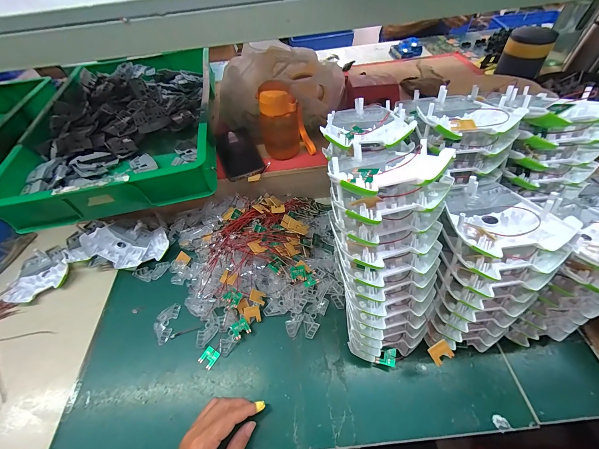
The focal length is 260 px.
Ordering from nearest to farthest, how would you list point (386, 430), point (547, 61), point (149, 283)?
point (386, 430)
point (149, 283)
point (547, 61)

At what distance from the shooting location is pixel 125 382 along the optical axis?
1.273 ft

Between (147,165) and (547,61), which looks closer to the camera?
(147,165)

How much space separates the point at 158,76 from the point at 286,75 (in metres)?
0.42

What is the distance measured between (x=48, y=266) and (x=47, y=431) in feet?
0.98

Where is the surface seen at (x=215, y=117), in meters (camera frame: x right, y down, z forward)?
(-0.210, -0.269, 0.655)

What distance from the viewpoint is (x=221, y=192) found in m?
0.55

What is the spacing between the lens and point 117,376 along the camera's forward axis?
39.3cm

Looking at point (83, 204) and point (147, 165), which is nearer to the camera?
point (83, 204)

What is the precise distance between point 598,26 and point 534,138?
58.6 cm

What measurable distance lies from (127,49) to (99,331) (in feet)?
3.94

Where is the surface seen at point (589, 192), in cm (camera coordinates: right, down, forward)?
(56.4, -6.2, 50.9)

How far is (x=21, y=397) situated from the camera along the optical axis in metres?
0.39

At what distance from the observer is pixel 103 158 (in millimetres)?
551

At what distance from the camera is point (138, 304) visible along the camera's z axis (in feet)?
1.54

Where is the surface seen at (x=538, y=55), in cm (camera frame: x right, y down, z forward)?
(56.0, -39.6, 61.3)

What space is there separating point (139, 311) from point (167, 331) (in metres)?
0.07

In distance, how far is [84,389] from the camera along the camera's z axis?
1.276 ft

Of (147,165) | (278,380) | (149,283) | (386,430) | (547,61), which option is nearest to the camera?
(386,430)

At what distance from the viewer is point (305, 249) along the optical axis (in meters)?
0.48

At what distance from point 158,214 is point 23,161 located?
0.816ft

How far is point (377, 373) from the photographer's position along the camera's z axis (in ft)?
1.24
